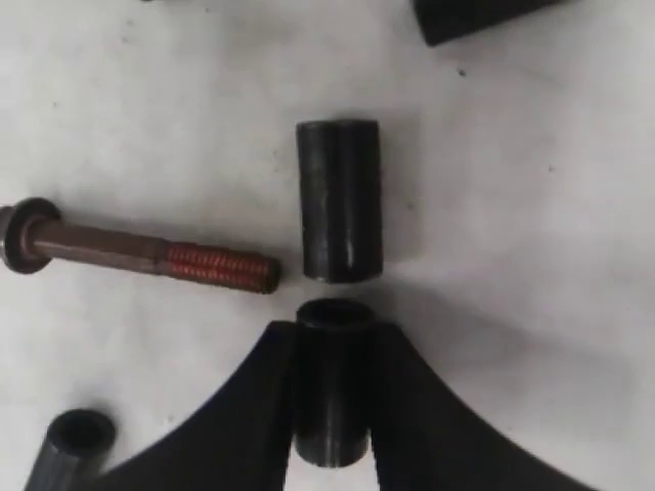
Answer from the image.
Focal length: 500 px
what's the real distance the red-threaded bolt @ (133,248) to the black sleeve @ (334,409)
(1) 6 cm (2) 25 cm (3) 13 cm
(1) 6 cm
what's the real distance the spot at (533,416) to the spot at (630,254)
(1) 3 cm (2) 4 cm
(2) 4 cm
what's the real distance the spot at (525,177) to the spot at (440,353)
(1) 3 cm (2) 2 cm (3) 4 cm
(3) 4 cm
